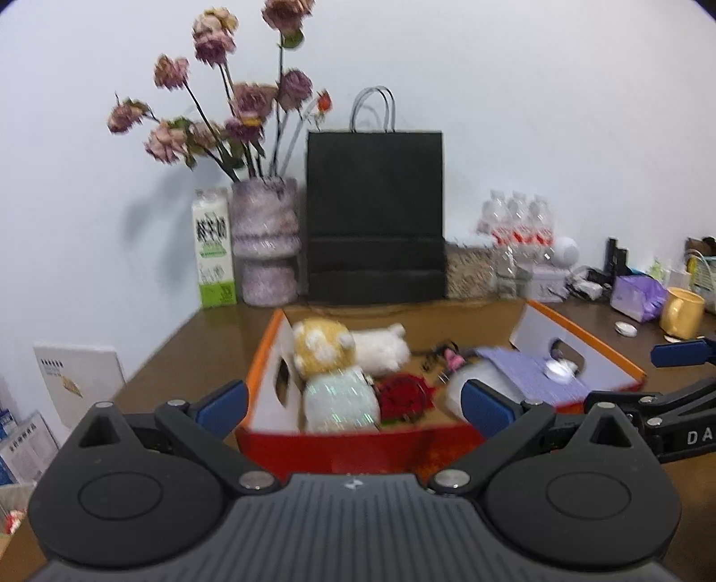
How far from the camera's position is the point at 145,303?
728 mm

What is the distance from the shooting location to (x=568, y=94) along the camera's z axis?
62.2 centimetres

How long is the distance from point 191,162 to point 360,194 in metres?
0.310

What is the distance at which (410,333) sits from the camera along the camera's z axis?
16.38 inches

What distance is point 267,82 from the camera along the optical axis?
0.602 meters

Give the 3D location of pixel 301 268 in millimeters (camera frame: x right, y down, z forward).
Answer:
(-109, -62, 665)

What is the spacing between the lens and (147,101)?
58.4 cm

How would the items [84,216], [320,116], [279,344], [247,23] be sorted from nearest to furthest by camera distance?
1. [279,344]
2. [320,116]
3. [247,23]
4. [84,216]

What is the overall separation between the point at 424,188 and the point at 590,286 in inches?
18.72

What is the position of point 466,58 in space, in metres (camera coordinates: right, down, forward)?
(0.259, -0.562, 0.599)

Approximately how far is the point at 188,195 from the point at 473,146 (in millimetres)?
654

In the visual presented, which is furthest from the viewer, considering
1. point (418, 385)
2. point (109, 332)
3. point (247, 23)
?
point (109, 332)

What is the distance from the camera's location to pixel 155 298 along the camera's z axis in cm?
72.7

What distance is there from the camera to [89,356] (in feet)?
2.472

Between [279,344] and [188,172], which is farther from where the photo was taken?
[188,172]

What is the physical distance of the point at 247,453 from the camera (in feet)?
0.603

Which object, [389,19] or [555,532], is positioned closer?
[555,532]

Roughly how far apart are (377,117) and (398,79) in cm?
10.7

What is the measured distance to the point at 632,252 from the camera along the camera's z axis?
0.763 m

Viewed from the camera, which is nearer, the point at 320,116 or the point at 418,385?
the point at 418,385

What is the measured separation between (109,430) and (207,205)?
59.7cm

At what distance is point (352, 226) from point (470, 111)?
399mm

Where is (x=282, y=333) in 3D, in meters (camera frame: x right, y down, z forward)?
(-0.080, 0.037, 0.355)
